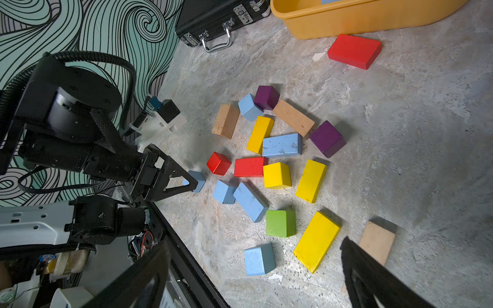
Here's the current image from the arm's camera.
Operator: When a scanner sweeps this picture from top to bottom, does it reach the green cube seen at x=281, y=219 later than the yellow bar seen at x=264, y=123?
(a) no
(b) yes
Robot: (b) yes
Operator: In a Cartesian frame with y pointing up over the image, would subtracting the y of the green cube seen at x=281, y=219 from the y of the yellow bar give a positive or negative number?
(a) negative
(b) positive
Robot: (b) positive
